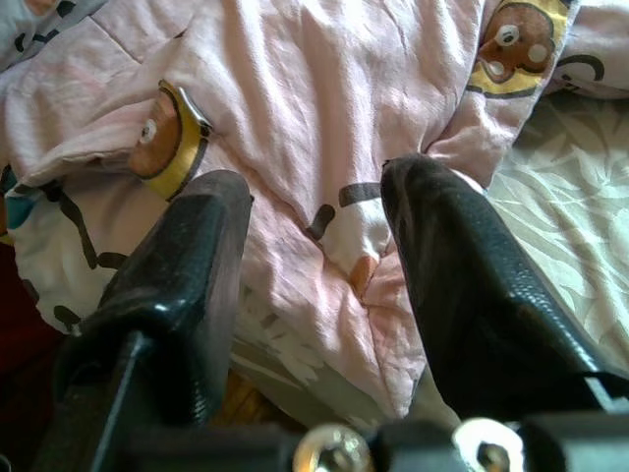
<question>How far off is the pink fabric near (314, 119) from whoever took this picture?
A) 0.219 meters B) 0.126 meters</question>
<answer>A)</answer>
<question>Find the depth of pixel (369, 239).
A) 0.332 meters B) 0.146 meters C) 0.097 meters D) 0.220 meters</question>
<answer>D)</answer>
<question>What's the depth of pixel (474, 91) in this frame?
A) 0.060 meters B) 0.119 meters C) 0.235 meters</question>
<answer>C)</answer>
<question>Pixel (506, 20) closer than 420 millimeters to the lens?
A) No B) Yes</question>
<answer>B)</answer>
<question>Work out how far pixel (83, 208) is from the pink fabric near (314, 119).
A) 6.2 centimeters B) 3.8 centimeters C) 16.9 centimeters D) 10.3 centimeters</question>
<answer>C)</answer>
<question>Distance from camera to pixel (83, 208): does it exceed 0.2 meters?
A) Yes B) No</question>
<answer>A)</answer>
